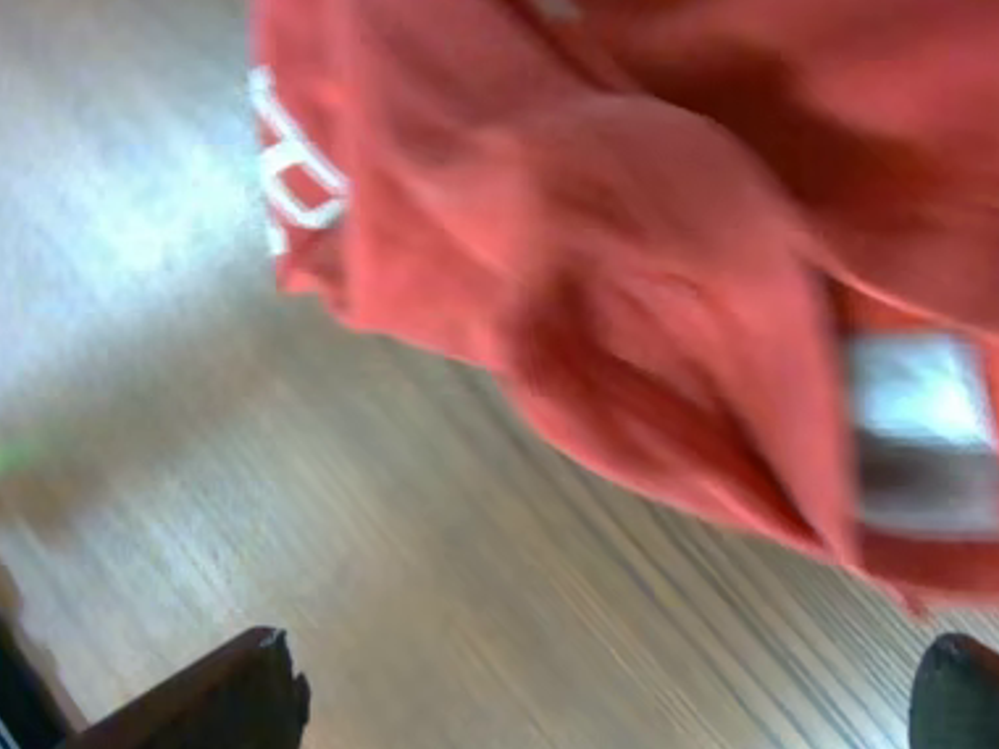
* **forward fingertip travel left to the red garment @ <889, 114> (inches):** 2.6
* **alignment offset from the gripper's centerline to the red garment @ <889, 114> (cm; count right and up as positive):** [4.5, 5.1]
